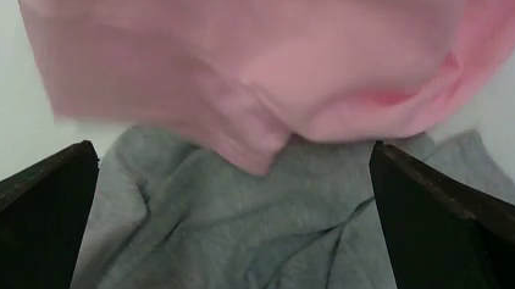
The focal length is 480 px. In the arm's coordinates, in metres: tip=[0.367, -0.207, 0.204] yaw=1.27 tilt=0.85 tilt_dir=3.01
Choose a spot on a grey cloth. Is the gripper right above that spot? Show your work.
Grey cloth: pixel (226, 277)
Going straight down, the gripper lands at: (286, 116)
Error right in the picture ≈ -0.051 m
Error up in the picture ≈ -0.123 m
Picture right, in the arm's axes = (cos(yaw), sin(yaw)) = (cos(1.27), sin(1.27)) = (0.296, 0.955)
Picture up, in the arm's axes = (-sin(yaw), cos(yaw)) = (-0.955, 0.296)
Move = error right × picture right + error up × picture up = -0.051 × (0.296, 0.955) + (-0.123) × (-0.955, 0.296) = (0.102, -0.085) m
New position = tip + move = (0.367, -0.207) + (0.102, -0.085) = (0.469, -0.292) m
Distance to move = √(0.102² + (-0.085)²) = 0.133 m
Lined up (within 0.02 m)? 0.133 ≥ 0.02, so no
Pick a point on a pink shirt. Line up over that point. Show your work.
Pink shirt: pixel (277, 31)
Going straight down, the gripper lands at: (286, 116)
Error right in the picture ≈ -0.003 m
Error up in the picture ≈ 0.050 m
Picture right, in the arm's axes = (cos(yaw), sin(yaw)) = (cos(1.27), sin(1.27)) = (0.296, 0.955)
Picture up, in the arm's axes = (-sin(yaw), cos(yaw)) = (-0.955, 0.296)
Move = error right × picture right + error up × picture up = -0.003 × (0.296, 0.955) + 0.050 × (-0.955, 0.296) = (-0.049, 0.012) m
New position = tip + move = (0.367, -0.207) + (-0.049, 0.012) = (0.318, -0.195) m
Distance to move = √((-0.049)² + 0.012²) = 0.050 m
Lined up to begin with (within 0.02 m)? 0.050 ≥ 0.02, so no
